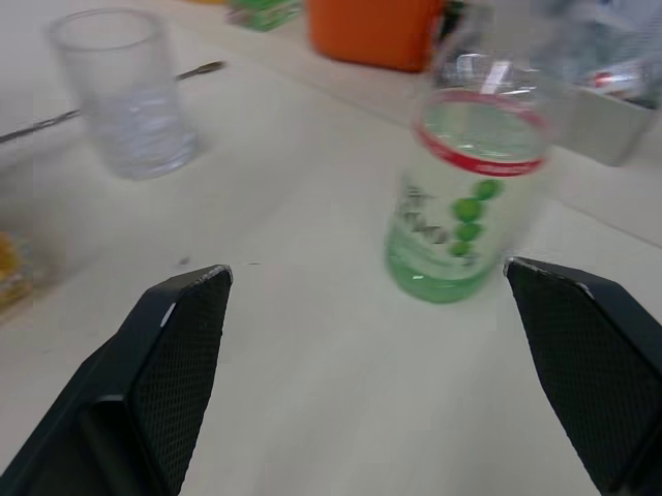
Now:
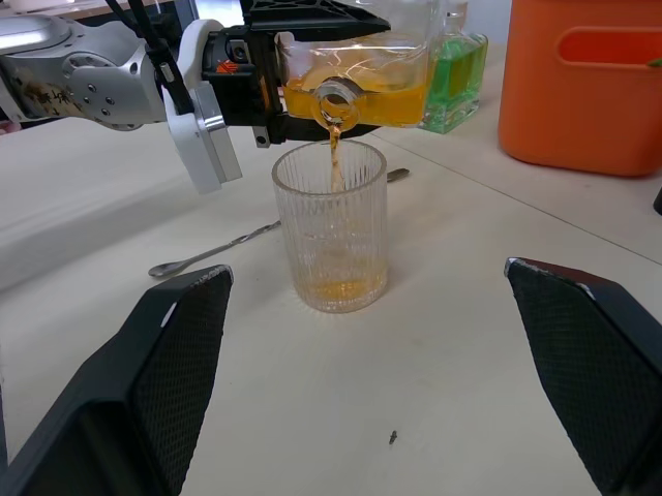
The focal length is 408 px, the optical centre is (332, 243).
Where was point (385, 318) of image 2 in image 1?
[189, 181]
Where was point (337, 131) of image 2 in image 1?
moved
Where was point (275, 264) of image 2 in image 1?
[85, 144]
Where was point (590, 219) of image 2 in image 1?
[374, 102]
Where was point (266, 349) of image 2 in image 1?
[73, 212]
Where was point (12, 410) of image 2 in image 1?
out of view
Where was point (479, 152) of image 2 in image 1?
[295, 49]
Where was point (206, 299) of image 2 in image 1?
on the gripper
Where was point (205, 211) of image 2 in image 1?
out of view
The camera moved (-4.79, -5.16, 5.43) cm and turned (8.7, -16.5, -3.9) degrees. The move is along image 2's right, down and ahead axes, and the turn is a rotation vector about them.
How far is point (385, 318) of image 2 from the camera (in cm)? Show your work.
In image 1: (189, 181)
Lens distortion: small
Corrected for the turn = (189, 181) rotated by (-8.7, 16.5, 3.9) degrees = (315, 240)
Parallax in y = 240 - 318 = -78 px
Pixels from centre = 240 - 243 = -3 px
Depth = (focal length * move down - pixels from centre * move ahead) / parallax = (408 * (-5.16) - (-3) * 5.43) / (-78) = (-2105.28 - (-16.29)) / (-78) = -2088.99 / (-78) = 26.8 cm
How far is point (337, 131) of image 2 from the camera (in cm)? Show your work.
In image 1: it moved, so can't triangulate
Estimated depth ≈ 24.5 cm
